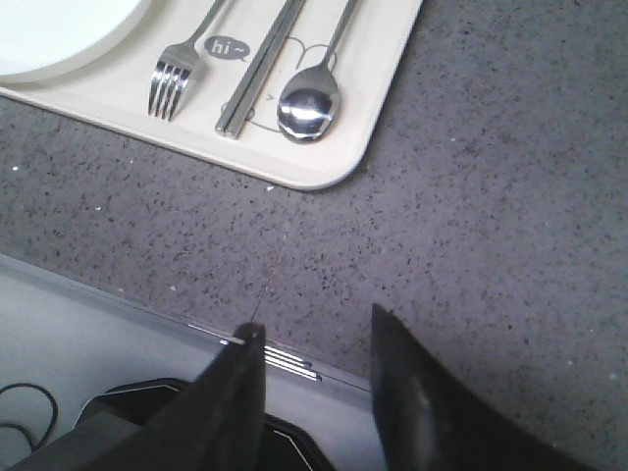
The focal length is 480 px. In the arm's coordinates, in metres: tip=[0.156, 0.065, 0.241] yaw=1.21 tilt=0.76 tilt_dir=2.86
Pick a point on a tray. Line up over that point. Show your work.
Tray: at (103, 93)
Spot straight below the gripper: (346, 393)
Offset right in the image ≈ -0.148 m
Offset up in the image ≈ 0.187 m
Image right, in the arm's axes = (cos(yaw), sin(yaw)) = (cos(1.21), sin(1.21)) = (0.353, 0.936)
Image up, in the arm's axes = (-sin(yaw), cos(yaw)) = (-0.936, 0.353)
Move = offset right × image right + offset up × image up = -0.148 × (0.353, 0.936) + 0.187 × (-0.936, 0.353) = (-0.227, -0.073) m
New position = tip + move = (0.156, 0.065) + (-0.227, -0.073) = (-0.071, -0.008) m
Distance to move = √((-0.227)² + (-0.073)²) = 0.238 m
Lined up before moving (within 0.02 m)? 0.238 ≥ 0.02, so no
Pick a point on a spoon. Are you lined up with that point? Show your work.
Spoon: at (308, 107)
Spot straight below the gripper: (346, 393)
Offset right in the image ≈ -0.014 m
Offset up in the image ≈ 0.162 m
Image right, in the arm's axes = (cos(yaw), sin(yaw)) = (cos(1.21), sin(1.21)) = (0.353, 0.936)
Image up, in the arm's axes = (-sin(yaw), cos(yaw)) = (-0.936, 0.353)
Move = offset right × image right + offset up × image up = -0.014 × (0.353, 0.936) + 0.162 × (-0.936, 0.353) = (-0.157, 0.044) m
New position = tip + move = (0.156, 0.065) + (-0.157, 0.044) = (-0.001, 0.109) m
Distance to move = √((-0.157)² + 0.044²) = 0.163 m
Lined up (within 0.02 m)? 0.163 ≥ 0.02, so no
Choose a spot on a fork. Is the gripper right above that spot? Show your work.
Fork: at (178, 59)
Spot straight below the gripper: (346, 393)
Offset right in the image ≈ -0.095 m
Offset up in the image ≈ 0.197 m
Image right, in the arm's axes = (cos(yaw), sin(yaw)) = (cos(1.21), sin(1.21)) = (0.353, 0.936)
Image up, in the arm's axes = (-sin(yaw), cos(yaw)) = (-0.936, 0.353)
Move = offset right × image right + offset up × image up = -0.095 × (0.353, 0.936) + 0.197 × (-0.936, 0.353) = (-0.218, -0.019) m
New position = tip + move = (0.156, 0.065) + (-0.218, -0.019) = (-0.062, 0.046) m
Distance to move = √((-0.218)² + (-0.019)²) = 0.219 m
Lined up (within 0.02 m)? 0.219 ≥ 0.02, so no
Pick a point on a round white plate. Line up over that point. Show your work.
Round white plate: at (49, 36)
Spot straight below the gripper: (346, 393)
Offset right in the image ≈ -0.189 m
Offset up in the image ≈ 0.232 m
Image right, in the arm's axes = (cos(yaw), sin(yaw)) = (cos(1.21), sin(1.21)) = (0.353, 0.936)
Image up, in the arm's axes = (-sin(yaw), cos(yaw)) = (-0.936, 0.353)
Move = offset right × image right + offset up × image up = -0.189 × (0.353, 0.936) + 0.232 × (-0.936, 0.353) = (-0.284, -0.095) m
New position = tip + move = (0.156, 0.065) + (-0.284, -0.095) = (-0.128, -0.030) m
Distance to move = √((-0.284)² + (-0.095)²) = 0.299 m
Lined up before moving (within 0.02 m)? 0.299 ≥ 0.02, so no
